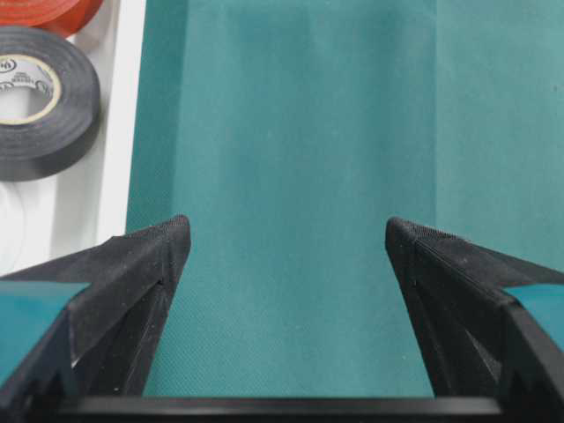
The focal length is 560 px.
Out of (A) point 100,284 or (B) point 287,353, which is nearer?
(A) point 100,284

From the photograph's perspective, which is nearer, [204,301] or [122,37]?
[122,37]

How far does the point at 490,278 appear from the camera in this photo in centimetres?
10.7

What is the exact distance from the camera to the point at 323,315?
258 mm

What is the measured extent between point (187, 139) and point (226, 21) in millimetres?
67

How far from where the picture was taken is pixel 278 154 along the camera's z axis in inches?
10.78

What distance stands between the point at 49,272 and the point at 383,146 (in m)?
0.201

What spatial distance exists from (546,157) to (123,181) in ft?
0.684

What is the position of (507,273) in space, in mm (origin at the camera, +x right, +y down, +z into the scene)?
(46, 13, 109)

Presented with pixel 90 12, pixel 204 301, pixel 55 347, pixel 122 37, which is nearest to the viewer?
pixel 55 347

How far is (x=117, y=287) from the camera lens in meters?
0.110

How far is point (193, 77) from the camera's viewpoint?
0.915 feet

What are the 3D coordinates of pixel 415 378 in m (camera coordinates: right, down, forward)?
(0.065, 0.078, 0.255)

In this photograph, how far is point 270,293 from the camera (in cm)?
25.8

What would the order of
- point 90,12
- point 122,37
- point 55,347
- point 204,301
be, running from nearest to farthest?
point 55,347 < point 122,37 < point 204,301 < point 90,12

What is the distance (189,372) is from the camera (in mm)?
247

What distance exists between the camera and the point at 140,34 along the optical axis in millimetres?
237

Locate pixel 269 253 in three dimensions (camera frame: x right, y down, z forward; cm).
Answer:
(-0.2, 2.1, 26.2)

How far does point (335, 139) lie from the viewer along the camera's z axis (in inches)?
10.94

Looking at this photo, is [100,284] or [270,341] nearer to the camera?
[100,284]

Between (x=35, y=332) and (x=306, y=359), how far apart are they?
179mm

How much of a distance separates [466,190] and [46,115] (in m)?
0.199

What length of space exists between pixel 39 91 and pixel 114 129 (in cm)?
6.6
